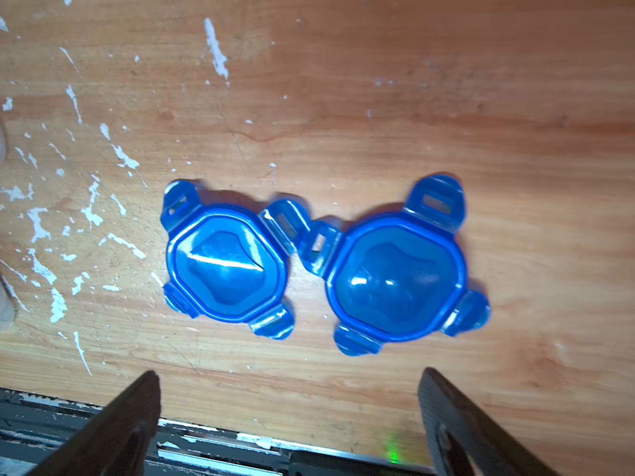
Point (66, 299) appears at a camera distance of 213 millimeters.
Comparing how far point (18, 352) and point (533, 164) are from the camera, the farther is point (18, 352).
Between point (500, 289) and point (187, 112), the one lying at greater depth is point (500, 289).
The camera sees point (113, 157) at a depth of 166 millimeters.
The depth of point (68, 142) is 164 millimeters.
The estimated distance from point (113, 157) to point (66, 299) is 138 millimeters.
